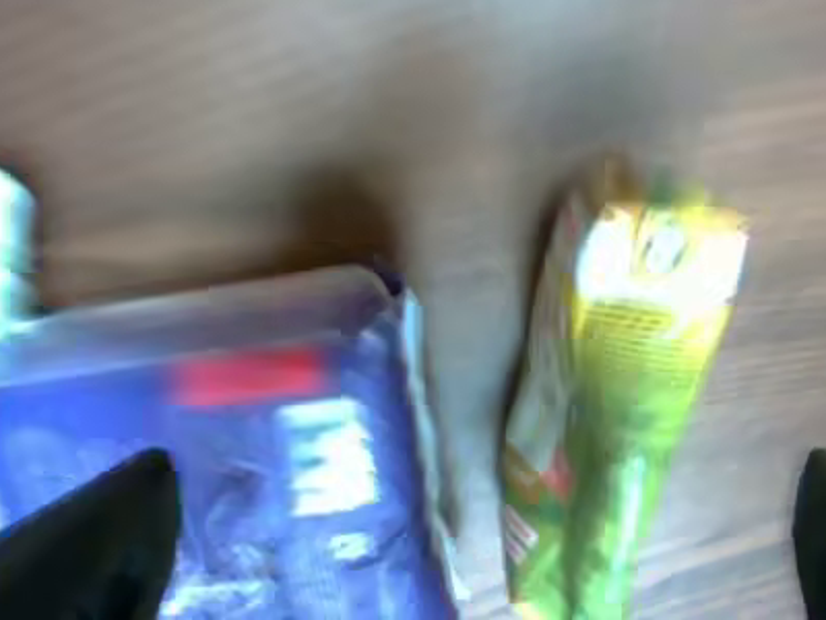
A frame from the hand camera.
1. From the wrist camera's view, which side of the purple packet @ (226, 445) faces toward the gripper: left or right?
right
2. If a robot sorting these two by position mixed up its rule and ordered them right-to-left instead of left-to-right, which comes first, the green packet @ (624, 391) or the purple packet @ (226, 445)?
the green packet
3. If the gripper is at the image centre, which way, left or right, must it move in the image to get away from the green packet @ (624, 391)?
left
